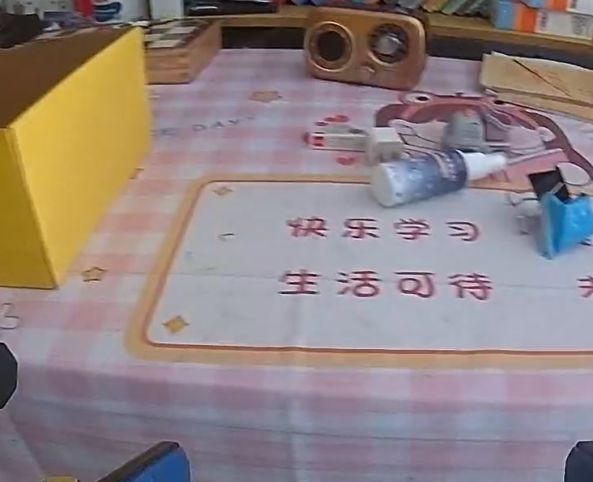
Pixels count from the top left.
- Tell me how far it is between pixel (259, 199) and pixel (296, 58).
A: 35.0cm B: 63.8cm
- A
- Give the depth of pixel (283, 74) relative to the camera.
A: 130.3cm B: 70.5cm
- B
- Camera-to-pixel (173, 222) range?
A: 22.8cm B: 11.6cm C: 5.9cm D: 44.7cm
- D
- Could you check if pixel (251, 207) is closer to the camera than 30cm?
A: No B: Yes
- A
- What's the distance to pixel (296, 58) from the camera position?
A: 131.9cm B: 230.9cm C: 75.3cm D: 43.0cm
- C
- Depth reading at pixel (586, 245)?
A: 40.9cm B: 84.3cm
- A
